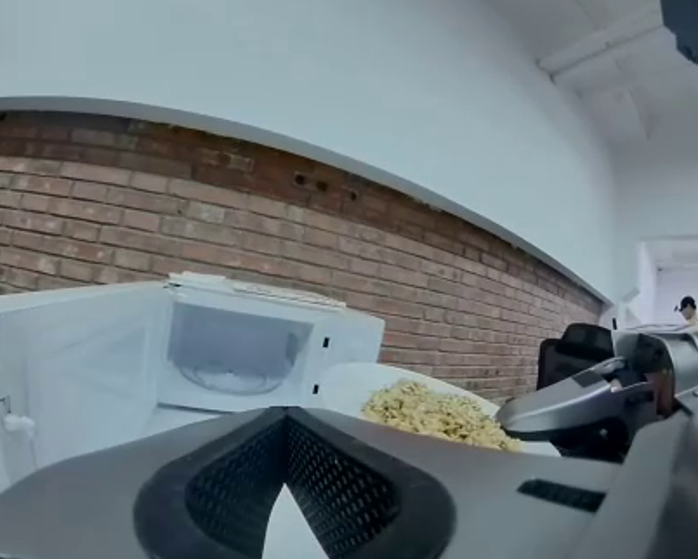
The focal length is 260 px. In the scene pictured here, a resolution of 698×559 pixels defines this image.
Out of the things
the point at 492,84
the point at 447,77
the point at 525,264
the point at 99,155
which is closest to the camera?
the point at 99,155

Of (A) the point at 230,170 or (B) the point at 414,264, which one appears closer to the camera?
(A) the point at 230,170

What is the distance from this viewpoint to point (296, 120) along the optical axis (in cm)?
64.7

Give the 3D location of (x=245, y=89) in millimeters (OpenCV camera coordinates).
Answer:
(-252, -519, 576)

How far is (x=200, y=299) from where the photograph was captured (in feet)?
1.38

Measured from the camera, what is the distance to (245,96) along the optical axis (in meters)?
0.58

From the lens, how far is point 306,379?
0.52 metres

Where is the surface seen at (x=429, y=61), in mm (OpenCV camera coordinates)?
(355, -827, 862)

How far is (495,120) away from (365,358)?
1176mm

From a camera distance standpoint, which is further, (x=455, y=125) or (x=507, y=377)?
(x=507, y=377)

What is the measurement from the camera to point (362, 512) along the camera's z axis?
65 mm

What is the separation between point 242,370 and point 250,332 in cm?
12.3

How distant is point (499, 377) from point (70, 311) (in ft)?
5.64

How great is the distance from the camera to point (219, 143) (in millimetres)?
677

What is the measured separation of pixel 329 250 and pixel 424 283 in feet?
1.41

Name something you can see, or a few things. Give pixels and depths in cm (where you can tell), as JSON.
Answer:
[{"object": "food", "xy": [429, 415]}, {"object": "microwave", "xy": [245, 344], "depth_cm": 69.6}]

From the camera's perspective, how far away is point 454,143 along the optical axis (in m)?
0.92

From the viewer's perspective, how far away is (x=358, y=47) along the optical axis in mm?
723
